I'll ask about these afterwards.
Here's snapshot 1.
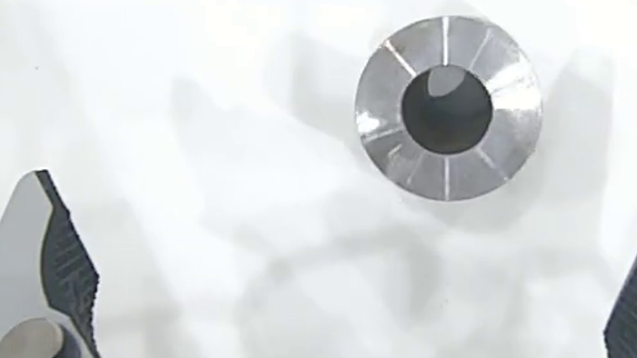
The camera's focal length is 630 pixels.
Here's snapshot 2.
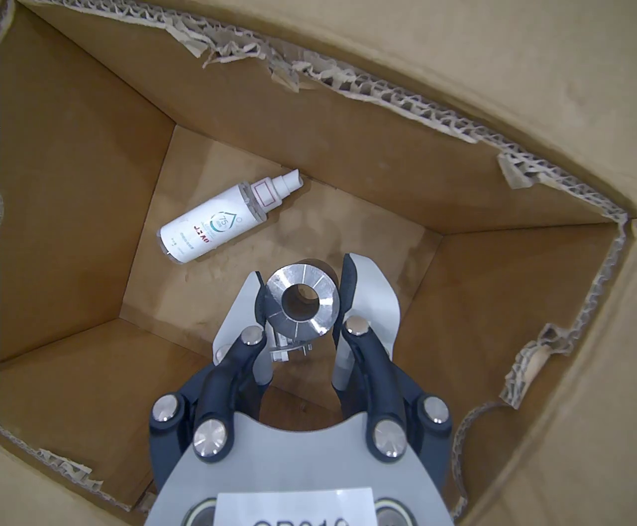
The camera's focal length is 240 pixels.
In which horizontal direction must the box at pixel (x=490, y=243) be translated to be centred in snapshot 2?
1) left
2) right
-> 1
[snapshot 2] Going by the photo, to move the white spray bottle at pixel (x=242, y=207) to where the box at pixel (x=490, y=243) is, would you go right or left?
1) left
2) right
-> 2
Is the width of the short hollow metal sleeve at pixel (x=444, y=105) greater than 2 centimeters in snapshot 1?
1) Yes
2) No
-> 1
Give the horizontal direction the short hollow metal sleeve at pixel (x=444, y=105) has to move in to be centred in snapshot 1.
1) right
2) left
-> 2
